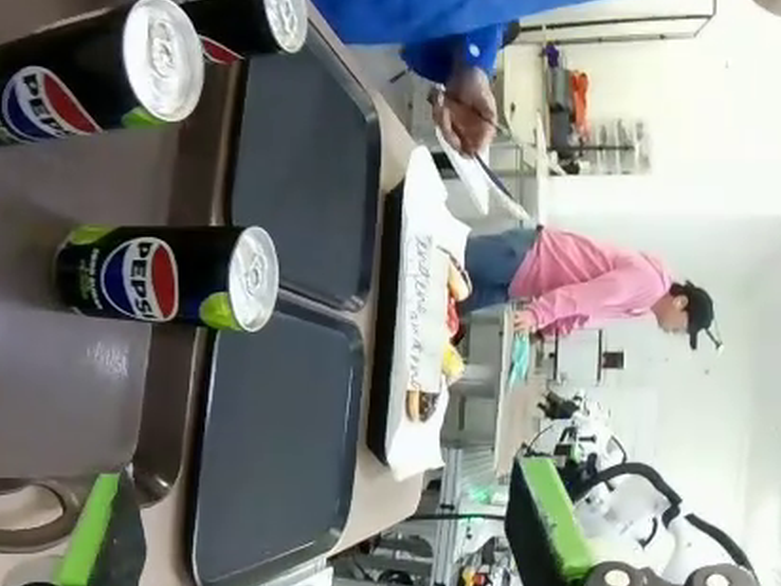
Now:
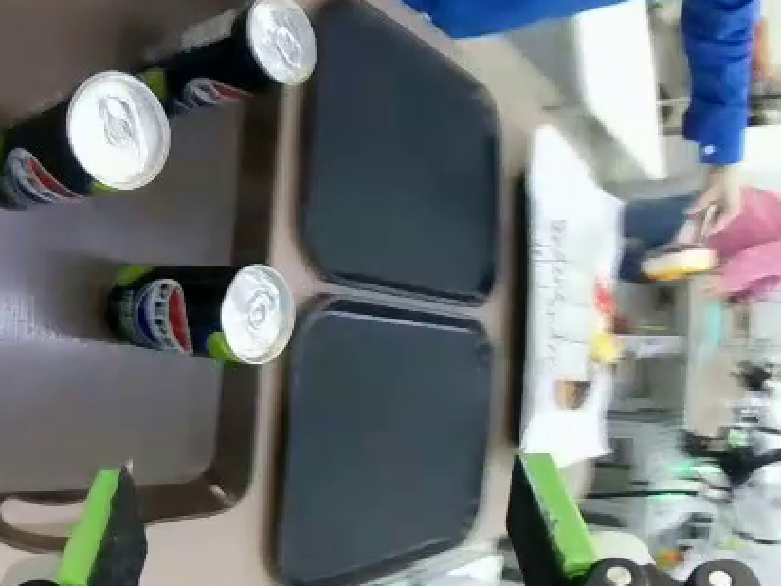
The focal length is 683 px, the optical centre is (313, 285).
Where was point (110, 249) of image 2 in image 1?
[64, 206]
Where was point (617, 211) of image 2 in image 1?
[466, 237]
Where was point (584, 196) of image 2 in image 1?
[441, 217]
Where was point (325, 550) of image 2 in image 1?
[227, 550]
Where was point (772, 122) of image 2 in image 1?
[583, 172]
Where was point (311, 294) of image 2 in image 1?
hidden
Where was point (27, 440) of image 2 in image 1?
out of view
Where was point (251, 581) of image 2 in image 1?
[165, 582]
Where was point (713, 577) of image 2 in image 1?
on the gripper
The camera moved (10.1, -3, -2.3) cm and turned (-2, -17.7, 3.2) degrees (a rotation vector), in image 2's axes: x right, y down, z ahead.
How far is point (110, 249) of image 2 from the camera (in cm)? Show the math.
Same point in image 1: (64, 206)
Lens distortion: too large to triangulate
Depth ≈ 41.7 cm
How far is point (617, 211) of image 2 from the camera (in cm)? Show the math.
Same point in image 1: (466, 237)
Lens distortion: too large to triangulate
Depth ≈ 112.9 cm
